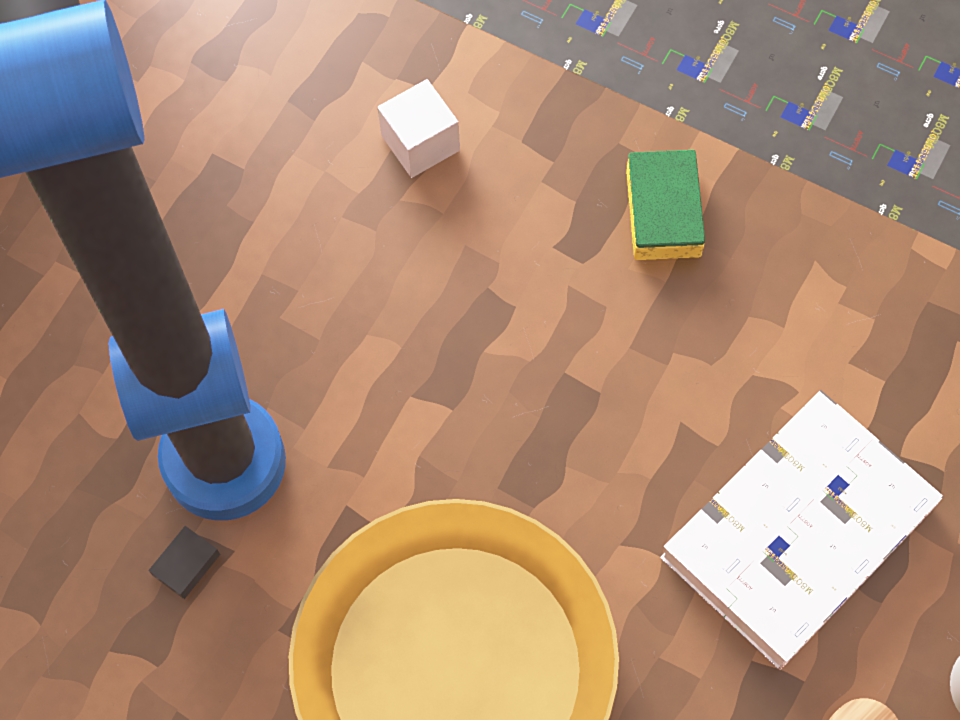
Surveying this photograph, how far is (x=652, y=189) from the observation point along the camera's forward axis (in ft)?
4.430

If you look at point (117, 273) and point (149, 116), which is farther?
point (149, 116)

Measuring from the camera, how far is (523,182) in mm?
1389

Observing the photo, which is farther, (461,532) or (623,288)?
(623,288)

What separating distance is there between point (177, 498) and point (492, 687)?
0.281 metres

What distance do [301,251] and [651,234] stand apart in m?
0.290

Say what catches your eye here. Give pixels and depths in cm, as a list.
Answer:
- block (184, 562): 125.3 cm
- book (800, 528): 123.8 cm

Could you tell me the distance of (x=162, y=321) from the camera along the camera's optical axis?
996 millimetres

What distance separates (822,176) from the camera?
2443 mm

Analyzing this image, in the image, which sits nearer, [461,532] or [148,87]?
[461,532]

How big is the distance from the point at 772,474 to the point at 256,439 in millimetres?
397

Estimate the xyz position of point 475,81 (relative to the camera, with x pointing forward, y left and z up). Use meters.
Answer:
(1.427, 0.004, 0.242)

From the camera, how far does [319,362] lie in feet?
4.364

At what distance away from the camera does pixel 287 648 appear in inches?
48.93

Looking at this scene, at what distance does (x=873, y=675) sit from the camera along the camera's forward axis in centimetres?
122.7

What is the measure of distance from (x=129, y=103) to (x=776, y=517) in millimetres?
640

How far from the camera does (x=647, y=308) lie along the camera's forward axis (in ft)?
4.406

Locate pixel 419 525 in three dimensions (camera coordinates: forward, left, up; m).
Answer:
(1.247, 0.046, -0.126)
